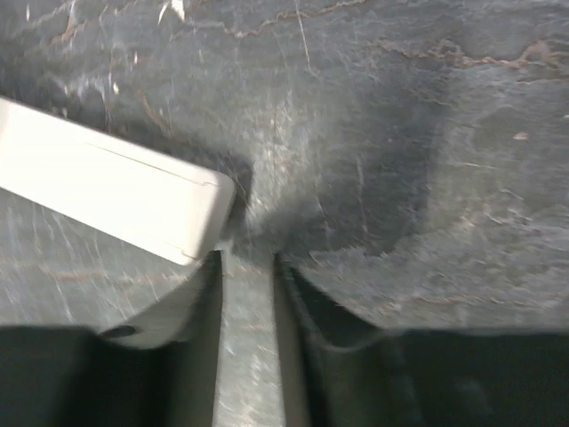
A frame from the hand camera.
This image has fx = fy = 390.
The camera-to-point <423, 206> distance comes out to 13.3 centimeters.
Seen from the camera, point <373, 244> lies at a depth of 14.1 centimeters.
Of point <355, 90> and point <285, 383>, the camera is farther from point <355, 90>.
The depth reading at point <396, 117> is 12.8 centimeters.
